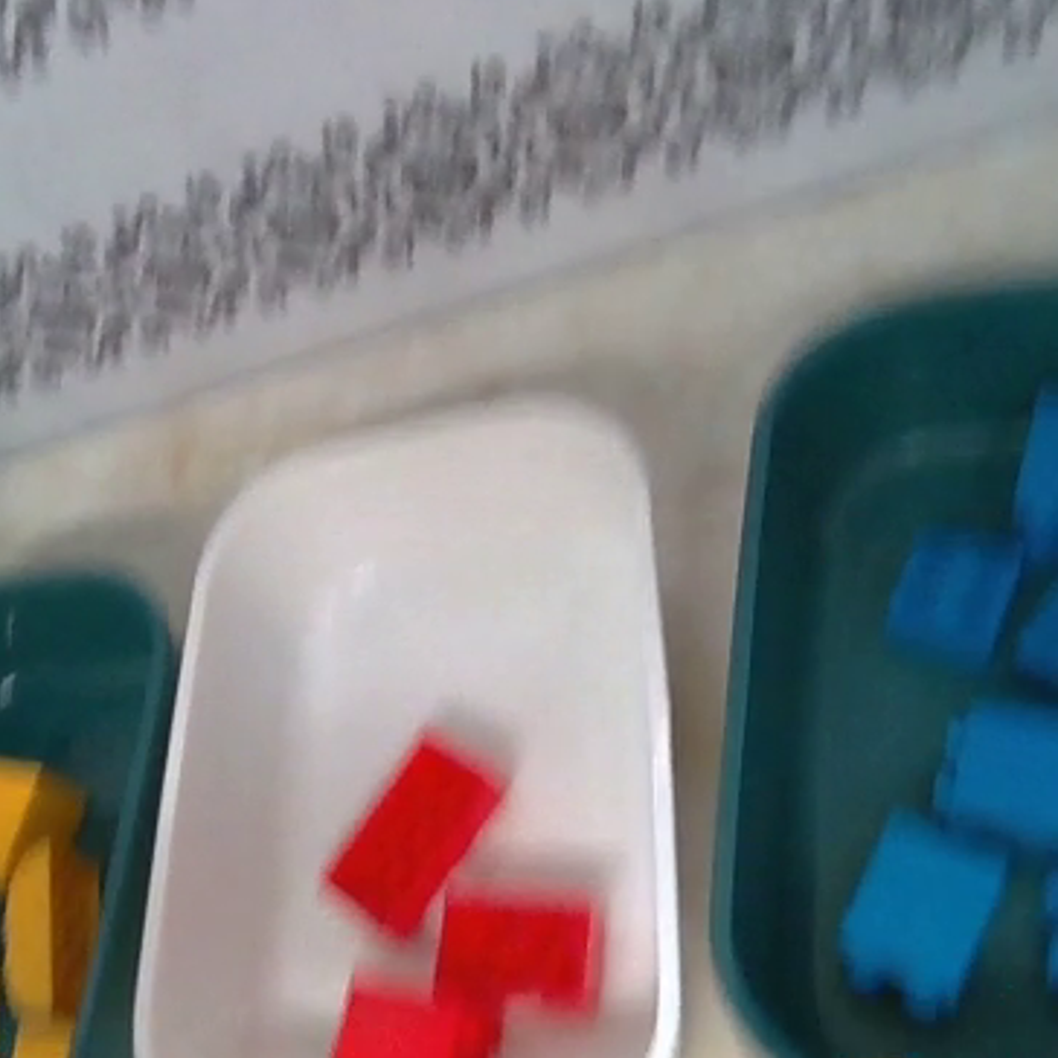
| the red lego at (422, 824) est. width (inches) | 1.4 |
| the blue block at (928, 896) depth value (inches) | 11.9 |
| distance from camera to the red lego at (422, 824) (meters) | 0.379 |
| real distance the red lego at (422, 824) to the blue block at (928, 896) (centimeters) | 15.4 |
